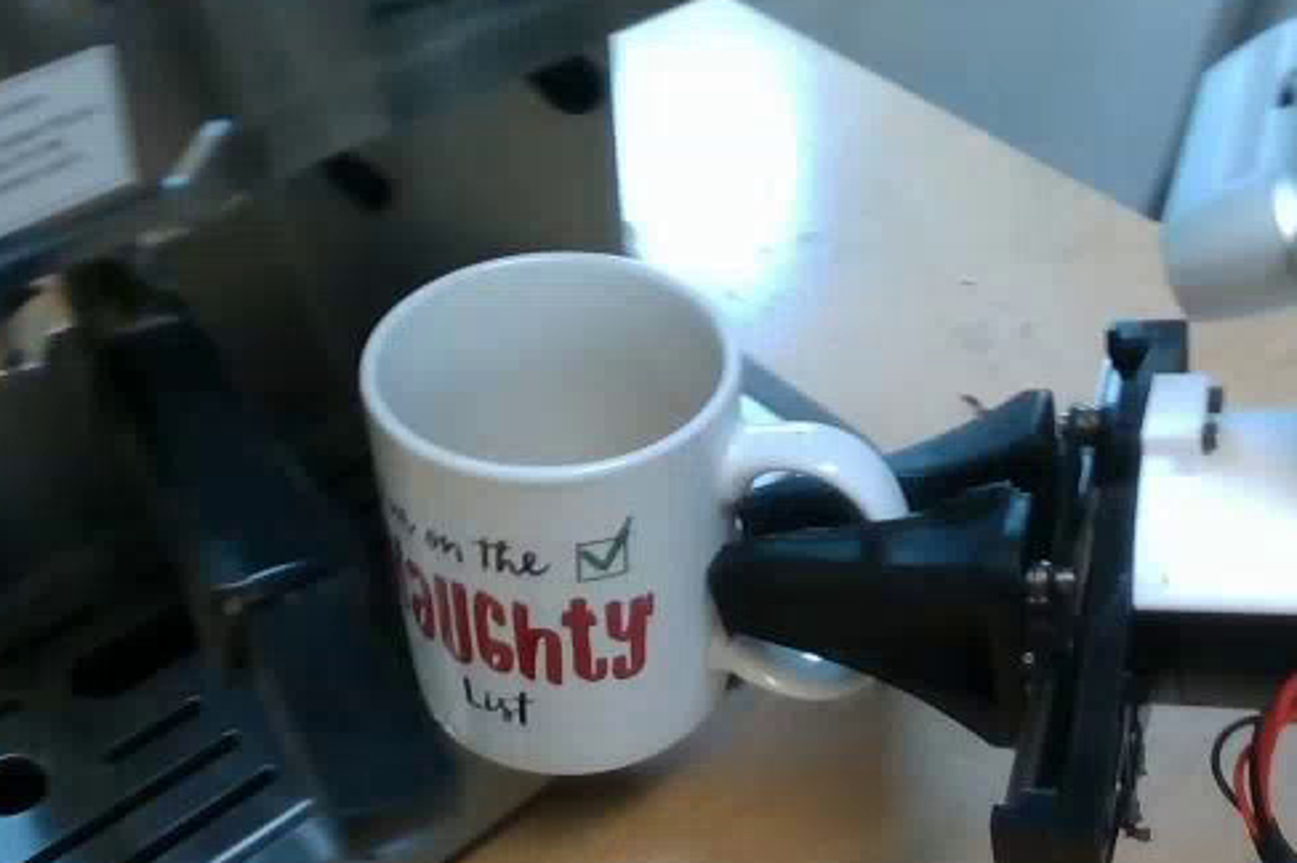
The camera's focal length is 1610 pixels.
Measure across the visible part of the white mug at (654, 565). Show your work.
Physical size ≈ 11.5 cm
Edge pixels: (593, 254), (689, 737)
Apparent size = √((689 - 593)² + (737 - 254)²) = 492 px
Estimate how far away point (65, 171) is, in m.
0.26
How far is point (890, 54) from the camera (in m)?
1.57
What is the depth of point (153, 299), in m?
0.30
